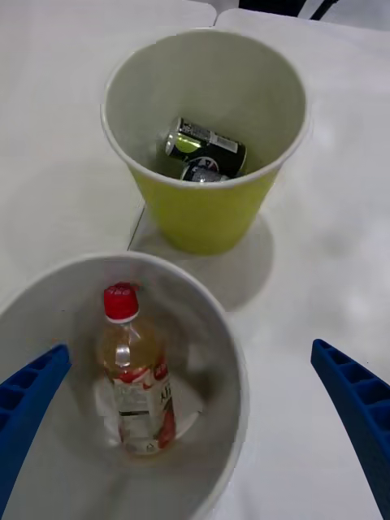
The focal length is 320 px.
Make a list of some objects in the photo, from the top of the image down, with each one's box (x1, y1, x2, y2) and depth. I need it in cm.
yellow-green bucket: [102, 28, 307, 254]; 38.9 cm
black metal can: [166, 117, 246, 178]; 39.8 cm
black metal can: [180, 161, 229, 183]; 40.8 cm
white bucket: [0, 253, 248, 520]; 30.3 cm
plastic bottle with red cap: [98, 282, 176, 456]; 30.5 cm

